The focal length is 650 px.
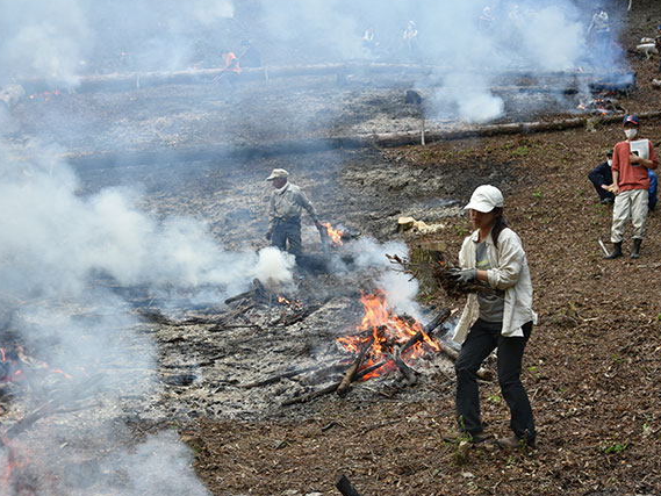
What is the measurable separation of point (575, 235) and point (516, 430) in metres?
6.42

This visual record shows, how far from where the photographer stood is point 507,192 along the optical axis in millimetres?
12890

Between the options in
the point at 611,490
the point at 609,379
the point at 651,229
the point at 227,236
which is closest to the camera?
the point at 611,490

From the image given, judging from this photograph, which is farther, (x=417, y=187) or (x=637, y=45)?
(x=637, y=45)

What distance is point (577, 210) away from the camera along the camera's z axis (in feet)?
37.0

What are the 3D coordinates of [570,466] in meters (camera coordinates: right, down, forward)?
(1.71, 1.56, 4.53)

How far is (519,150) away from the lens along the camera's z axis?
48.3 feet

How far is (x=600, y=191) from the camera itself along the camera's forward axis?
11.0 meters

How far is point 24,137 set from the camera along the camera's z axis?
1791 centimetres

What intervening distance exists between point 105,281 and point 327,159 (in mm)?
6943

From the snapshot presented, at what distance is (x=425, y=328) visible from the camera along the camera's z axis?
300 inches

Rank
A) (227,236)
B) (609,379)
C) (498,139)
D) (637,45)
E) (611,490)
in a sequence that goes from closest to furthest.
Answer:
(611,490) < (609,379) < (227,236) < (498,139) < (637,45)

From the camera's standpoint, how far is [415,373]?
6.74 meters

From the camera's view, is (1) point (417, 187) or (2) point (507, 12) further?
(2) point (507, 12)

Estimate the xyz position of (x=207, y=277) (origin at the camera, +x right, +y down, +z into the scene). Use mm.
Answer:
(-1979, 468, 10572)

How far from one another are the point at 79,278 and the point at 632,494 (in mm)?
8938

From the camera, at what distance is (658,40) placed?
23.6 meters

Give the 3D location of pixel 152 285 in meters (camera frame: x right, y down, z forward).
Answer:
(-2.80, 0.59, 10.39)

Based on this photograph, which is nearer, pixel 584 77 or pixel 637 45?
pixel 584 77

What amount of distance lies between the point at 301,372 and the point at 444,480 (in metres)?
2.83

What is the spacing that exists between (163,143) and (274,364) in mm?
11187

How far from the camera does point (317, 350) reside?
7.77 meters

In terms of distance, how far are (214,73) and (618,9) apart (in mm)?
20767
